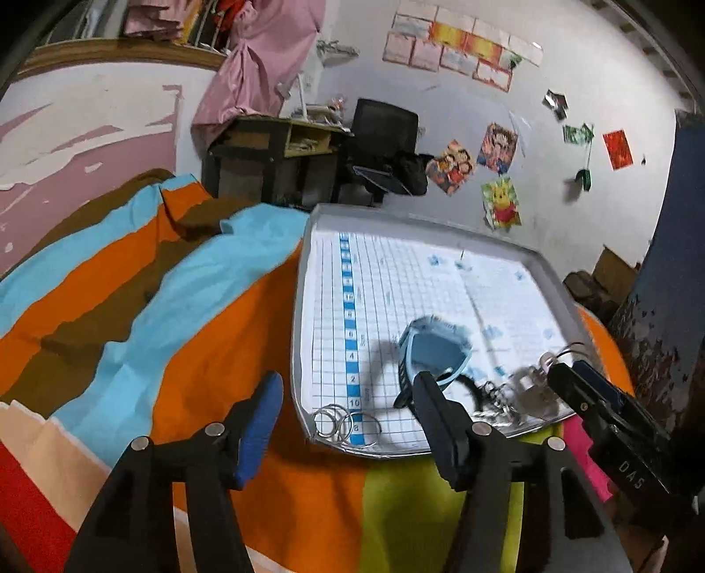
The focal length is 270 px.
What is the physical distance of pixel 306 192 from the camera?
2.08 metres

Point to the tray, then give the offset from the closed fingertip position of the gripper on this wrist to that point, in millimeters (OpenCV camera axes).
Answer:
(304,273), offset (-37, -63, 98)

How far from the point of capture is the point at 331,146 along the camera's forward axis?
4.507ft

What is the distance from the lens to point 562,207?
62.26 inches

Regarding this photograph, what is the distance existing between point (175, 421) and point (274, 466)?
0.10 m

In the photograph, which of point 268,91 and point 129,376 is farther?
point 268,91

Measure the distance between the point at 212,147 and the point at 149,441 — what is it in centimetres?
117.1

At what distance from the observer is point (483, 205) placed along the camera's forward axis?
1.80 m

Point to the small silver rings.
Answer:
(346, 421)

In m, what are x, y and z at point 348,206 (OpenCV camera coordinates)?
(0.000, -0.117, 0.302)

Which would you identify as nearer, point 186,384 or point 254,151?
point 186,384

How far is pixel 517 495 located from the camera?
0.553 feet

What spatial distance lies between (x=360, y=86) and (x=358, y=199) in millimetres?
932

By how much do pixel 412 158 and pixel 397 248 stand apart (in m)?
1.39

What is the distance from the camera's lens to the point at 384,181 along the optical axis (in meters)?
1.39

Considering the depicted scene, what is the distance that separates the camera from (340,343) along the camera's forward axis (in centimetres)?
22.0

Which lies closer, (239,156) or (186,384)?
(186,384)

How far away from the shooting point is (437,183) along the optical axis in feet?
5.94

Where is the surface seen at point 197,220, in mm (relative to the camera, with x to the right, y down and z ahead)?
(-356, -205, 545)
